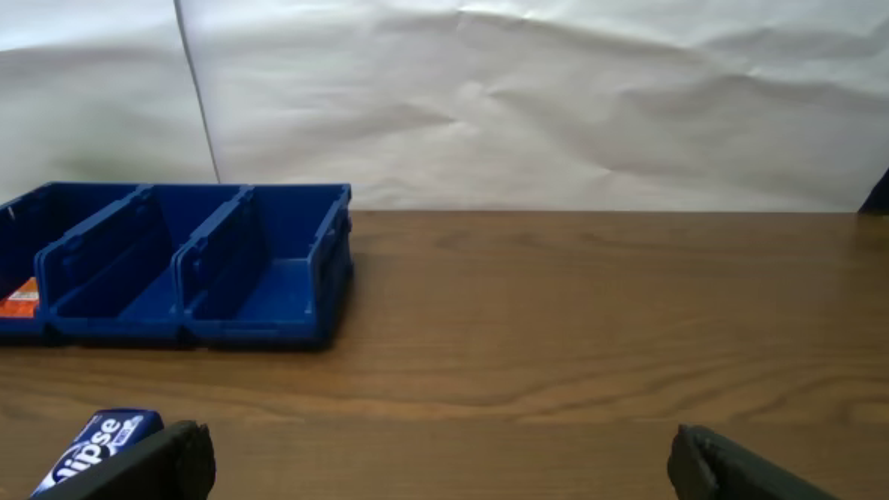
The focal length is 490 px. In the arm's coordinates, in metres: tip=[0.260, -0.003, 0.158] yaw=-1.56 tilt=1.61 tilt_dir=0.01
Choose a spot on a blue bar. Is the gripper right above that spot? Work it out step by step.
Blue bar: at (95, 448)
Spot straight below the gripper: below the picture
Offset right in the picture ≈ -0.192 m
Offset up in the picture ≈ 0.088 m
Picture right, in the arm's axes = (cos(yaw), sin(yaw)) = (cos(-1.56), sin(-1.56)) = (0.011, -1.000)
Picture up, in the arm's axes = (-sin(yaw), cos(yaw)) = (1.000, 0.011)
Move = offset right * picture right + offset up * picture up = -0.192 * (0.011, -1.000) + 0.088 * (1.000, 0.011) = (0.086, 0.193) m
New position = tip + move = (0.260, -0.003) + (0.086, 0.193) = (0.346, 0.190) m
Length of the move = sqrt(0.086^2 + 0.193^2) = 0.211 m
Lined up (within 0.02 m)? 0.211 >= 0.02, so no
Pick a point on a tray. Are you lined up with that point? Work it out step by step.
Tray: at (268, 321)
Spot straight below the gripper: below the picture
Offset right in the picture ≈ -0.153 m
Offset up in the picture ≈ 0.220 m
Picture right, in the arm's axes = (cos(yaw), sin(yaw)) = (cos(-1.56), sin(-1.56)) = (0.011, -1.000)
Picture up, in the arm's axes = (-sin(yaw), cos(yaw)) = (1.000, 0.011)
Move = offset right * picture right + offset up * picture up = -0.153 * (0.011, -1.000) + 0.220 * (1.000, 0.011) = (0.218, 0.155) m
New position = tip + move = (0.260, -0.003) + (0.218, 0.155) = (0.478, 0.152) m
Length of the move = sqrt(0.218^2 + 0.155^2) = 0.267 m
Lined up (within 0.02 m)? 0.267 >= 0.02, so no
